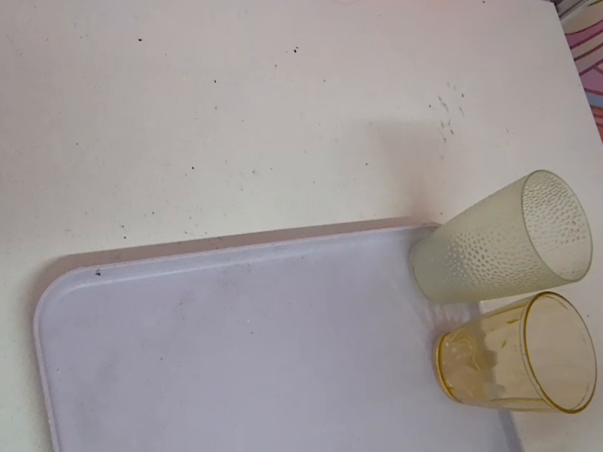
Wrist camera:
For this image, determine the depth of point (10, 347). Tell me briefly.

Somewhere near 0.253 meters.

How far is point (510, 19) from where the picture was taken? Tell me briefly.

Looks like 0.702 meters.

What's the camera depth reading for point (322, 164)? Tell me briefly.

About 0.438 meters from the camera.

Along the optical axis, what's the offset from point (10, 317) to point (293, 7)? Tell me briefly.

Looks like 0.222 meters.

